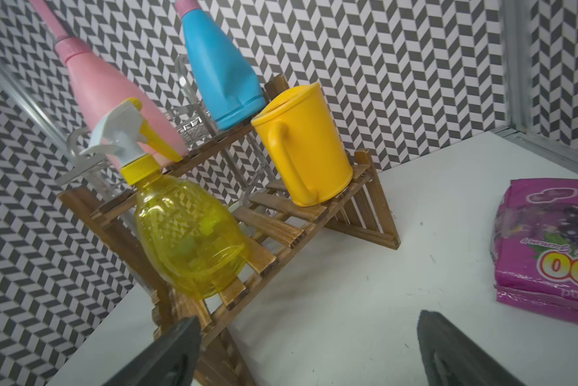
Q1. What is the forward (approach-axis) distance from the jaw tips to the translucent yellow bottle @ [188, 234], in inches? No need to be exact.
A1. 4

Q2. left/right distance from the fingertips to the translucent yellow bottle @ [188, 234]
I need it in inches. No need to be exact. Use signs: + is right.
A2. -4

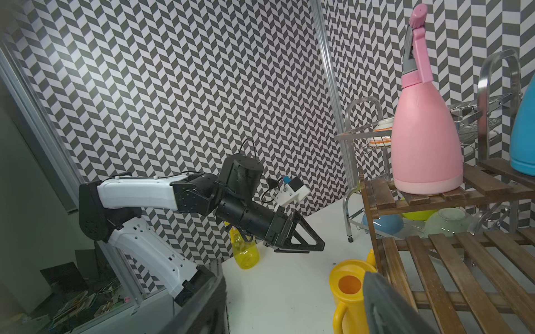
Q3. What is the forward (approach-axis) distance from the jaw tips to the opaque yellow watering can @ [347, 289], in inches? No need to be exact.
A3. 6

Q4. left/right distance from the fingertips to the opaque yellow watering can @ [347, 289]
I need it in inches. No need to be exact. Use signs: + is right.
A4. +5

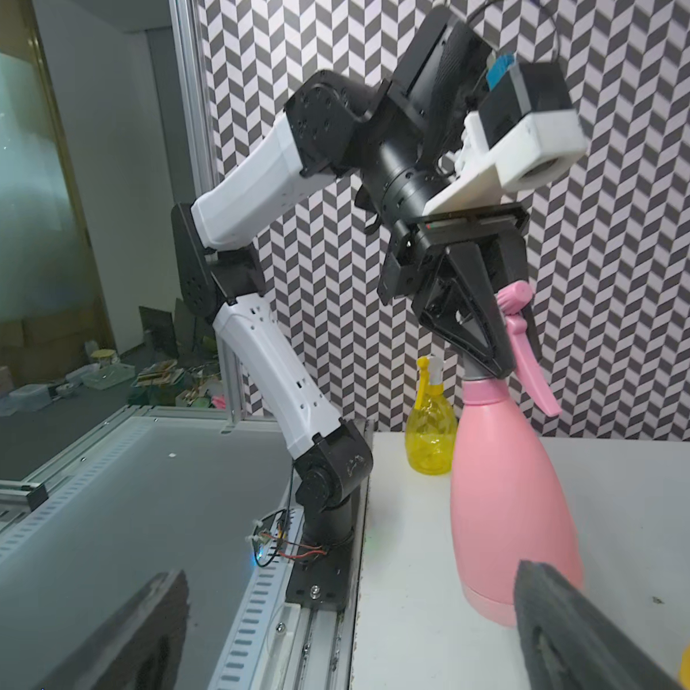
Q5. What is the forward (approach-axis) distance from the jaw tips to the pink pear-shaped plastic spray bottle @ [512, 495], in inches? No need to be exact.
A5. 5

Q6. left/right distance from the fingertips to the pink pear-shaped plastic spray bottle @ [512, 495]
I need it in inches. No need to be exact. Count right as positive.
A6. +5

